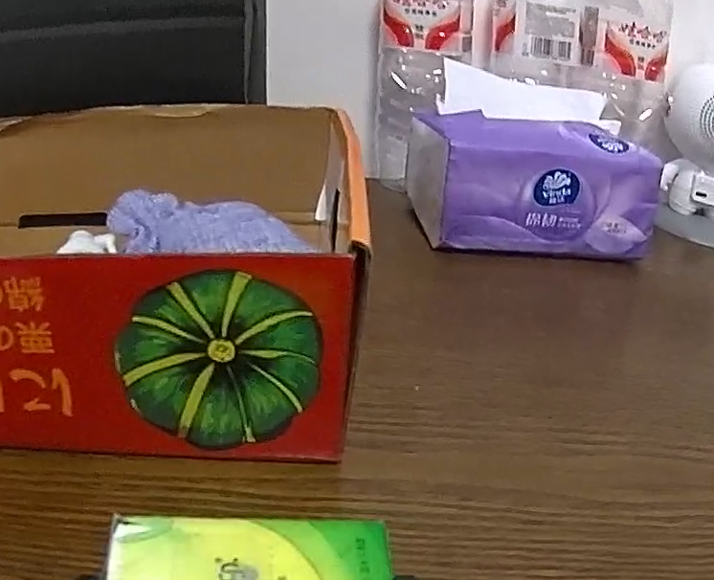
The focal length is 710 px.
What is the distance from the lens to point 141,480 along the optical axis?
0.667 feet

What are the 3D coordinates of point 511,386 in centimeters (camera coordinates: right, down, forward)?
(6.1, 3.6, 27.4)

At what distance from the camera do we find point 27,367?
0.195 metres

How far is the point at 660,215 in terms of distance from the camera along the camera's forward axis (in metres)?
0.503

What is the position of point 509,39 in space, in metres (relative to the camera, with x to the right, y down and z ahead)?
(0.107, -0.172, 0.459)

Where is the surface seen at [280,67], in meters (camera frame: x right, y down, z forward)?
(-0.052, -0.170, 0.520)

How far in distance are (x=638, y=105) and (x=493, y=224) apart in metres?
0.178

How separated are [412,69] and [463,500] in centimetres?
33.0

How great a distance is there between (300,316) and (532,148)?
0.775ft

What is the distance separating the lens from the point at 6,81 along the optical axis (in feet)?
1.302

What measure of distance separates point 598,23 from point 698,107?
0.296 ft

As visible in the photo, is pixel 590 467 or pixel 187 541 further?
pixel 590 467

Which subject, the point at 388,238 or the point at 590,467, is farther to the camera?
the point at 388,238

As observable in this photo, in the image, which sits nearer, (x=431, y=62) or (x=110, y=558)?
(x=110, y=558)

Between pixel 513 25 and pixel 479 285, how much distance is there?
0.207 metres

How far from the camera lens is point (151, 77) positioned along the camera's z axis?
0.400 meters

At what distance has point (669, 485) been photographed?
224mm

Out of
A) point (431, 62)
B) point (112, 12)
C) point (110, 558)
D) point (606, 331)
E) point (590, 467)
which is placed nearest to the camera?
point (110, 558)

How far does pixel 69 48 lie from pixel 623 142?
33.1cm

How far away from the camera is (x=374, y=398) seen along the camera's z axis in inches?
10.12

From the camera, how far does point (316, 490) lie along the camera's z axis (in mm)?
208

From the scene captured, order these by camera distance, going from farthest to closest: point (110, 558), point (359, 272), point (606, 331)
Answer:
point (606, 331)
point (359, 272)
point (110, 558)

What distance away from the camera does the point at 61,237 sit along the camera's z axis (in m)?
0.382
